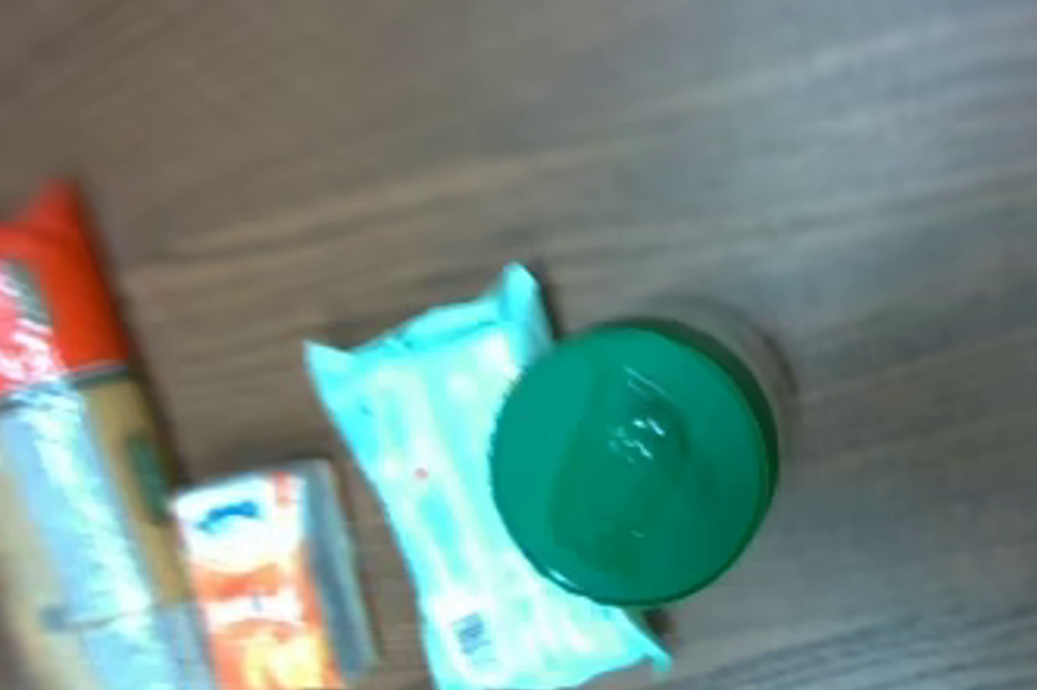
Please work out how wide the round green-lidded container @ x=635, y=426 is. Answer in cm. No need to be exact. The round green-lidded container @ x=635, y=426: about 7 cm.
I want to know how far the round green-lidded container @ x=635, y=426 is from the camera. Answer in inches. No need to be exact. About 9 in from the camera.
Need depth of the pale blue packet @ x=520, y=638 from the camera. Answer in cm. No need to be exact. The depth is 32 cm.
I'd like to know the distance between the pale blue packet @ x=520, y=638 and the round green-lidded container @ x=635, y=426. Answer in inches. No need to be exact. Straight line: 5 in.
